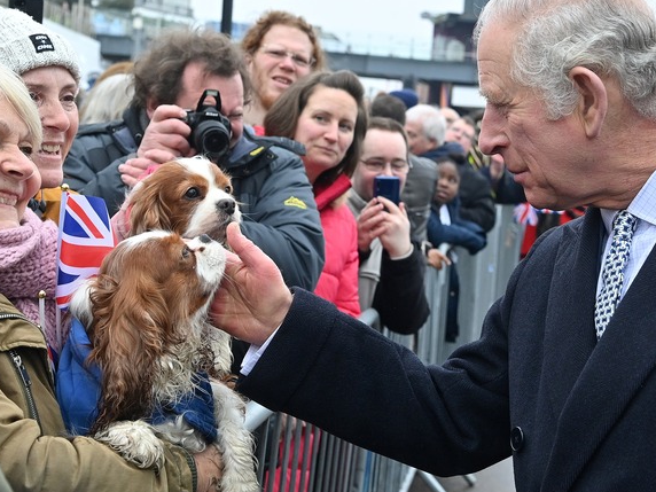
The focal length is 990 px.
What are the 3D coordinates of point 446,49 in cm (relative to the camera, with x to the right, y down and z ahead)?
(648, -1071, 5411)

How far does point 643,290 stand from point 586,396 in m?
0.28

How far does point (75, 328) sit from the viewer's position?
2.52 m

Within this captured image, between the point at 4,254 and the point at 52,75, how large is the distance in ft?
3.80

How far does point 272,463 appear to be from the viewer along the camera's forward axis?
10.8ft

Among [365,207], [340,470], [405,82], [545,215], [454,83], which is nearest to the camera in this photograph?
[340,470]

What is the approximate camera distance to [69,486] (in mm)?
2126

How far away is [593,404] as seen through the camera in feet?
7.46

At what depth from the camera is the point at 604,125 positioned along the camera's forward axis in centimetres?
244

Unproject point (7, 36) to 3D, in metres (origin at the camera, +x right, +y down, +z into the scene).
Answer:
(-1.07, -0.70, 3.28)

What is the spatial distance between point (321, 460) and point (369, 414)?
1358mm

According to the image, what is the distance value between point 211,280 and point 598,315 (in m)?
1.01

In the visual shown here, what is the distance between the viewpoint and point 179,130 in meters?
3.74

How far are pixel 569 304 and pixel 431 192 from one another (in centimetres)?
447

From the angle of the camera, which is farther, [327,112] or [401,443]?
[327,112]

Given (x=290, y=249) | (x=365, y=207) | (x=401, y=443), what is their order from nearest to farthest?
(x=401, y=443) < (x=290, y=249) < (x=365, y=207)

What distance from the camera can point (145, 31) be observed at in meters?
38.3

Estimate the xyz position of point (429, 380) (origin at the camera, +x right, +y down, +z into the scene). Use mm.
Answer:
(289, 382, 2822)

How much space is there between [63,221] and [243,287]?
0.52 metres

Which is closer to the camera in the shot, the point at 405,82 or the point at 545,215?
the point at 545,215

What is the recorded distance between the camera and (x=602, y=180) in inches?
97.3

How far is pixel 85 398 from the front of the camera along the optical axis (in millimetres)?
2457

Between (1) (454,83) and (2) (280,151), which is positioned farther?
(1) (454,83)
